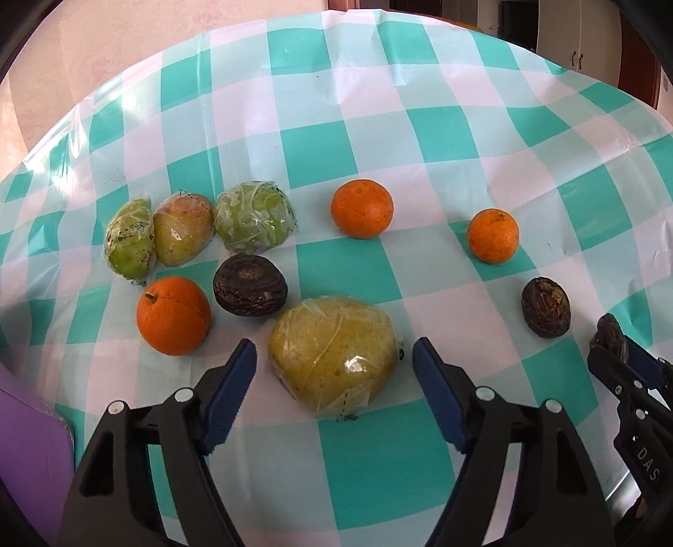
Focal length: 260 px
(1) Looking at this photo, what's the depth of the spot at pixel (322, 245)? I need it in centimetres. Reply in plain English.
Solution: The spot at pixel (322, 245) sits 17 centimetres from the camera.
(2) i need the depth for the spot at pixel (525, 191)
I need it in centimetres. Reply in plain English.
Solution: The range from the camera to the spot at pixel (525, 191) is 17 centimetres.
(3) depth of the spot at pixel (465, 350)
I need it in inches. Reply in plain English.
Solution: The depth of the spot at pixel (465, 350) is 5 inches.
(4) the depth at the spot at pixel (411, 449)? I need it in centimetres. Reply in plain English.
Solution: Measured from the camera, the spot at pixel (411, 449) is 10 centimetres away.
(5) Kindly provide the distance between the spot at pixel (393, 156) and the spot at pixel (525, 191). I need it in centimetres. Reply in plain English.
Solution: From the spot at pixel (393, 156) to the spot at pixel (525, 191) it is 12 centimetres.
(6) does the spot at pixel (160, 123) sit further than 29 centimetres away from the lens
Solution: No.
